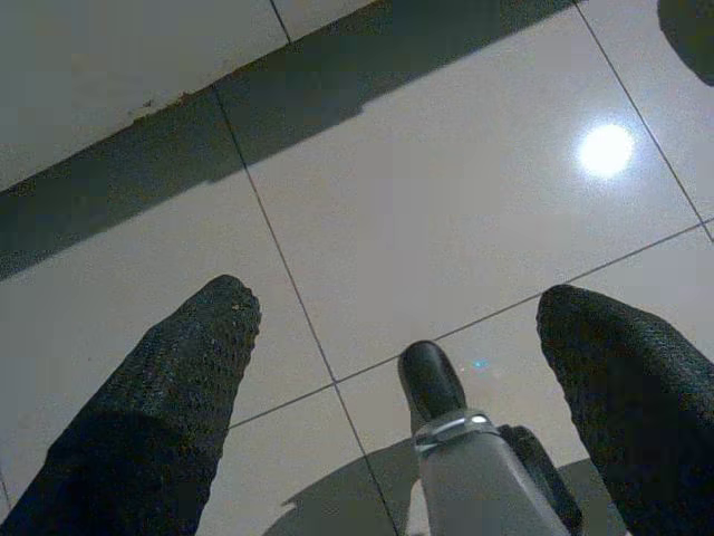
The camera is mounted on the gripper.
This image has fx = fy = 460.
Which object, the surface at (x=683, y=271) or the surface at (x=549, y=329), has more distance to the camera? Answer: the surface at (x=683, y=271)
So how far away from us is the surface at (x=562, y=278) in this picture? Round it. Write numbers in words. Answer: sixty-three centimetres
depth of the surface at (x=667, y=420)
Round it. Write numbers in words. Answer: six centimetres
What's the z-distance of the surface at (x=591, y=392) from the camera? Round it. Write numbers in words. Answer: eight centimetres
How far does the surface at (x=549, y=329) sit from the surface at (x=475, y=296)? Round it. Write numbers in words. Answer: fifty-six centimetres
